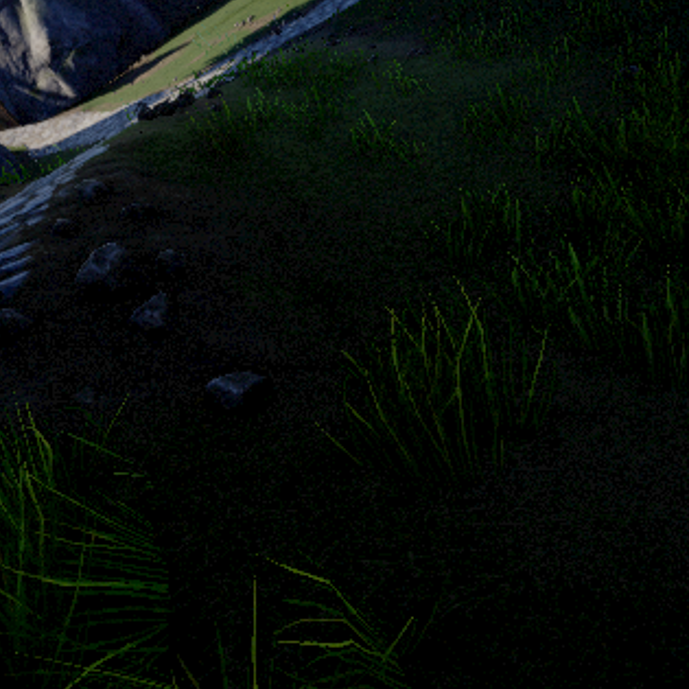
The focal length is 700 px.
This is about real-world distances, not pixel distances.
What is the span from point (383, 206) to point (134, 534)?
11.9 ft

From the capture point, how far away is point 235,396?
9.86 feet

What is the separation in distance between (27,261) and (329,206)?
2.18m

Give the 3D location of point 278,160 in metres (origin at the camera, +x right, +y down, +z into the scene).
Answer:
(-0.58, -1.69, 6.29)

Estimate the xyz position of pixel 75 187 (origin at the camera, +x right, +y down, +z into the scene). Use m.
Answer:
(-1.91, -1.14, 5.03)

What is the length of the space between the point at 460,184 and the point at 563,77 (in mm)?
3686

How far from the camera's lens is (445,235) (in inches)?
182

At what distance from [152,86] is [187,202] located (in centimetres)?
2633

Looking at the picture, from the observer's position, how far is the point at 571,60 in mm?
8838

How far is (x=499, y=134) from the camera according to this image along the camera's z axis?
6.30m

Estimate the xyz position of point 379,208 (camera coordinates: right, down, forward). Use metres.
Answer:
(0.28, -1.07, 5.36)

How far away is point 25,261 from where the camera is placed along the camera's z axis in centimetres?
421

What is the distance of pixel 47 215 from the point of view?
4.93 m

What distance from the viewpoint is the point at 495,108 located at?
796 cm

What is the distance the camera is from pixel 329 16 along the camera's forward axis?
797 inches

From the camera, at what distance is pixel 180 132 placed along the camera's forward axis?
7089 millimetres
